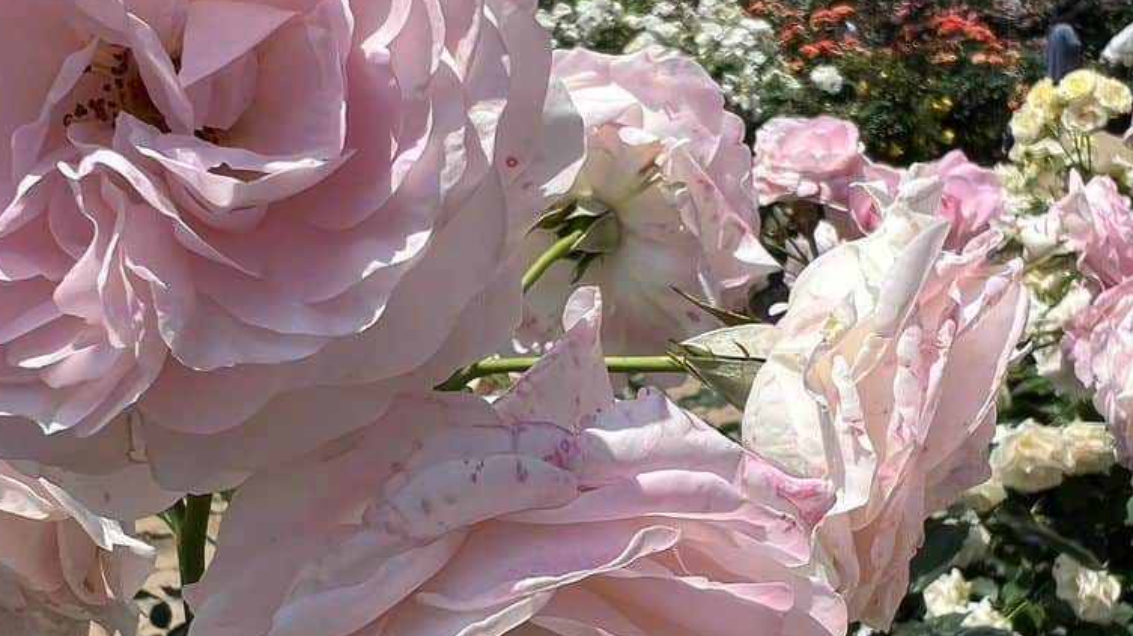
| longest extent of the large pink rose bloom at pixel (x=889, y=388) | 8.9 cm. |
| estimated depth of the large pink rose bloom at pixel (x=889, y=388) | 40.4 cm. |
